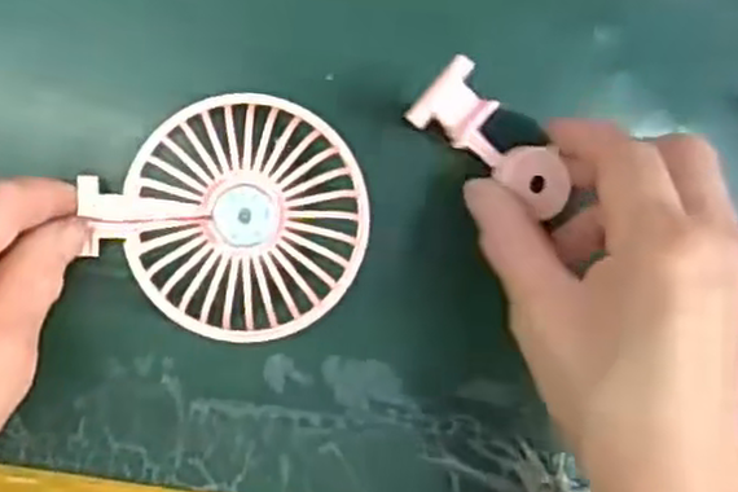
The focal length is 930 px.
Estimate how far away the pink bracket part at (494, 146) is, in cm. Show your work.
Edge pixels: (430, 84), (570, 201)
Real size ≈ 6.9 cm
Size in pixels = √((570 − 430)² + (201 − 84)²) = 182 px
Depth = focal length × real size / size in pixels = 930 × 6.9 / 182 = 35.3 cm
